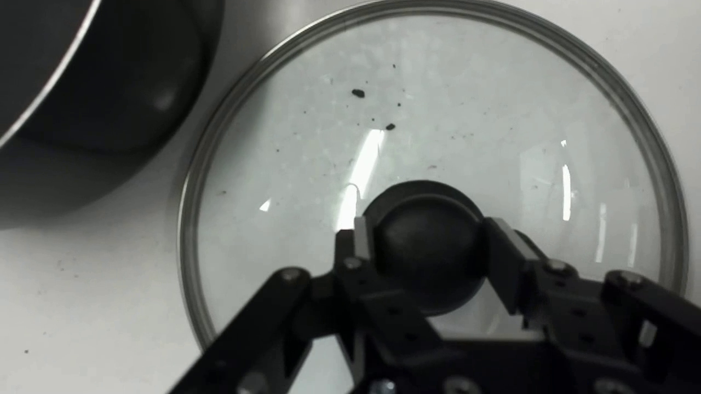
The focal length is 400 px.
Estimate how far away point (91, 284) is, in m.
0.23
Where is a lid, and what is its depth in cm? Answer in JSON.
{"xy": [446, 92], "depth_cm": 20.8}
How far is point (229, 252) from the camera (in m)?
0.22
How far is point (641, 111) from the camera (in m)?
0.20
